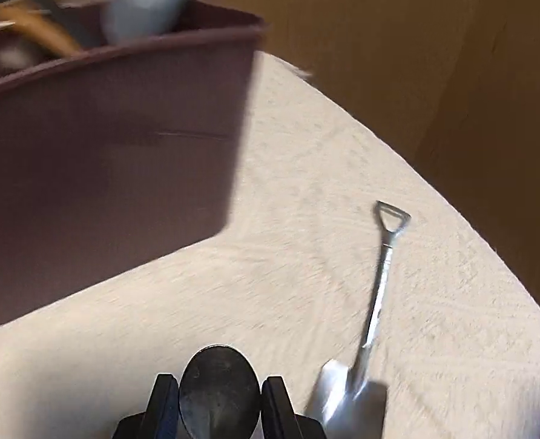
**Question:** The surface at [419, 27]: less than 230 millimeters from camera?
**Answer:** No.

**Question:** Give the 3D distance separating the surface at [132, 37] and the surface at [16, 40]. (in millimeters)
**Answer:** My estimate is 49 millimeters.

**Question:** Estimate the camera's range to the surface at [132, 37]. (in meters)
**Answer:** 0.139 meters.

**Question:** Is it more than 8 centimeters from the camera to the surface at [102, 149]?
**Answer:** Yes.

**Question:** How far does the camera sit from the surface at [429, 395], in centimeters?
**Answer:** It's about 14.3 centimeters away.

